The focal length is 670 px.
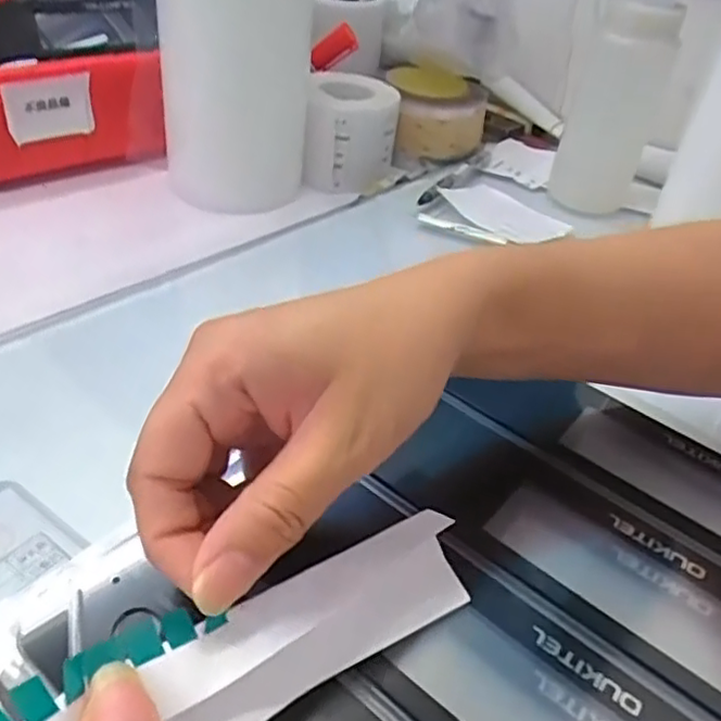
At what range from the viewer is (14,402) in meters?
0.373

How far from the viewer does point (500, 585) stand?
10.28 inches

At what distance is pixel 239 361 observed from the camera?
193mm

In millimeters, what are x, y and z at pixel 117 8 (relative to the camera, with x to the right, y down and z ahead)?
(-207, -300, 571)

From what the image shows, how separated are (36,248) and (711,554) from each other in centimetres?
46.1

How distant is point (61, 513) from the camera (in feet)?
1.217

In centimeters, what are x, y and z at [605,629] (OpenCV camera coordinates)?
(9.2, 10.1, 25.3)

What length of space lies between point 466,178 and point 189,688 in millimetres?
517

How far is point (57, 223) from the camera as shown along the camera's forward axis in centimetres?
50.4

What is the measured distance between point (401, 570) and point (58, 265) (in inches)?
14.26

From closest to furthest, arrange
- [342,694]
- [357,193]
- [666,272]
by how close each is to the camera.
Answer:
[342,694] < [666,272] < [357,193]

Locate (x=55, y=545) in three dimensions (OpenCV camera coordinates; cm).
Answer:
(-13.1, 8.0, 28.9)

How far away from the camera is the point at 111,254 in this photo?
1.626ft

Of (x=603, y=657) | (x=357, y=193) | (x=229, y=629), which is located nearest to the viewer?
(x=229, y=629)

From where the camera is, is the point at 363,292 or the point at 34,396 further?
the point at 34,396

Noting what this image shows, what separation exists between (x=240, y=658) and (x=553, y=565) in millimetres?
139

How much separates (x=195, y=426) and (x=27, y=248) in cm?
35.9

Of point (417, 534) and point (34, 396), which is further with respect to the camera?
point (34, 396)

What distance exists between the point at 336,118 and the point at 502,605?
43.0 cm

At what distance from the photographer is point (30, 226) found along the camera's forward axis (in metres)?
0.496

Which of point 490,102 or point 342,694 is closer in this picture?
point 342,694

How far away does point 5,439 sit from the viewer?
36.7 cm

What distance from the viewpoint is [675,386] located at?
31.4 cm
